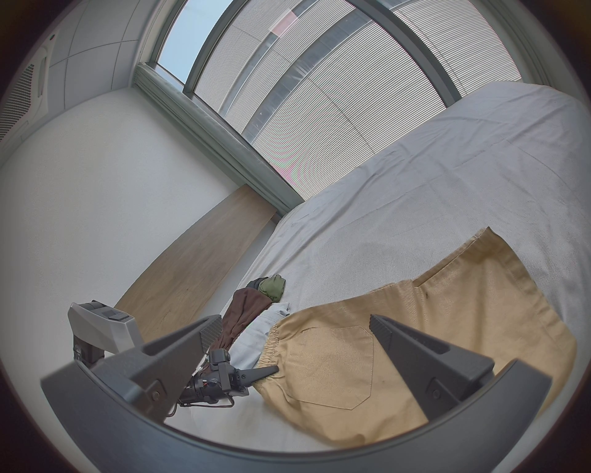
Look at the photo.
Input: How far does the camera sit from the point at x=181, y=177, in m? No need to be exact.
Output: 1.06
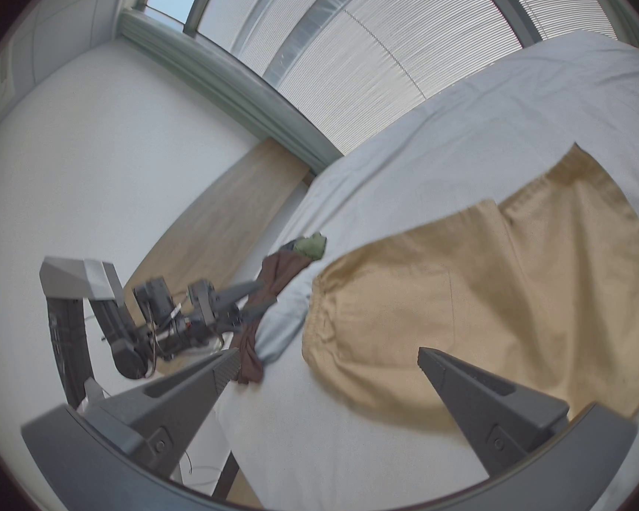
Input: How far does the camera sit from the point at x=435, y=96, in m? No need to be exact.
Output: 0.64
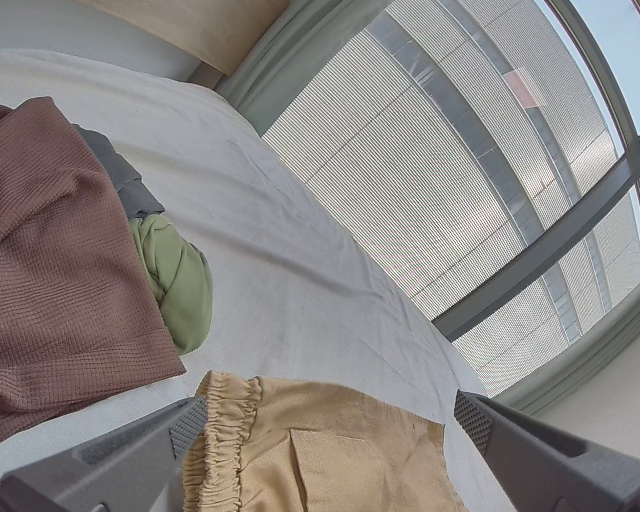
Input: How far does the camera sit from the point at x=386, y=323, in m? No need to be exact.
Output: 0.66
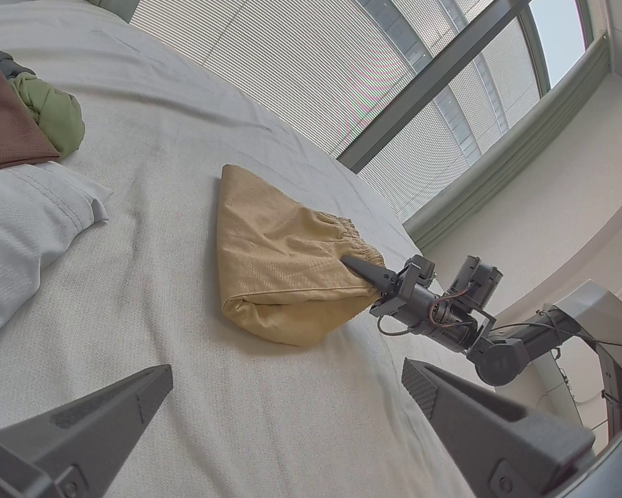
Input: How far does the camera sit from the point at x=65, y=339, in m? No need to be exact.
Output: 0.11
